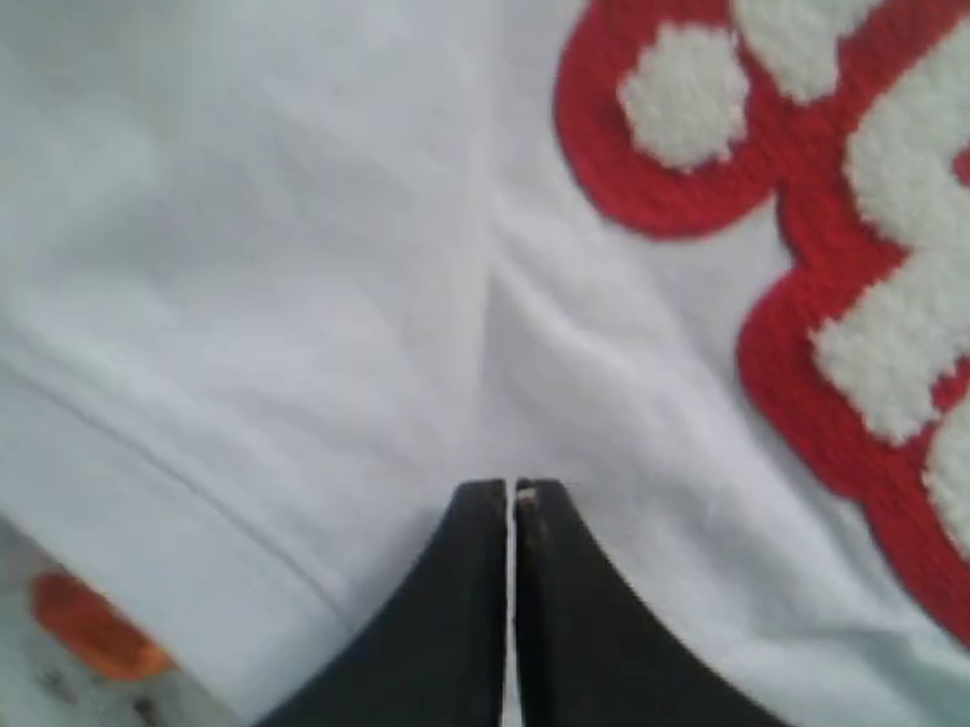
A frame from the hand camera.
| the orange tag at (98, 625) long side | 0.026 meters. |
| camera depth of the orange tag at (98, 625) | 0.150 meters. |
